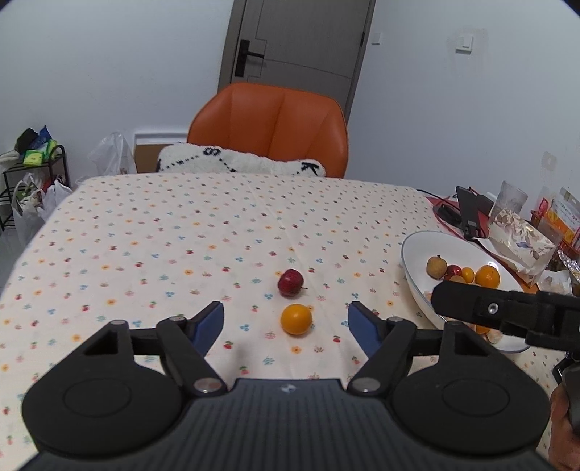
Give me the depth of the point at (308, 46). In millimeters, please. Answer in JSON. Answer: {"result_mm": 1337}
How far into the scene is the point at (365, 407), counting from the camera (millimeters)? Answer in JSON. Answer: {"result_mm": 51}
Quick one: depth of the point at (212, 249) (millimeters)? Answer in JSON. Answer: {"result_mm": 280}
